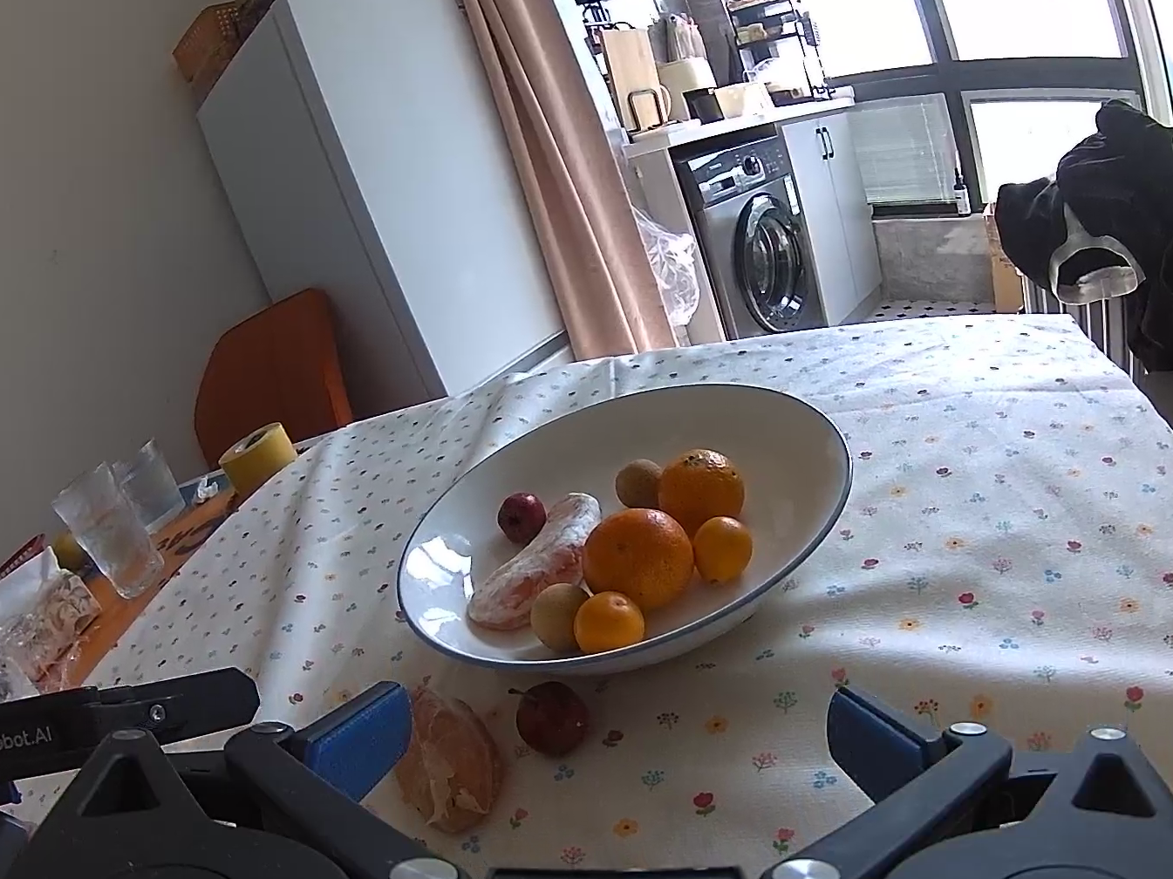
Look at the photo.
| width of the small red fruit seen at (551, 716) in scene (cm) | 2.8 |
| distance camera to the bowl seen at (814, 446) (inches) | 11.2 |
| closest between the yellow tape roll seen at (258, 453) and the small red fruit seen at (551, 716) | small red fruit |
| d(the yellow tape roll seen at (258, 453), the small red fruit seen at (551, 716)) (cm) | 52.5 |
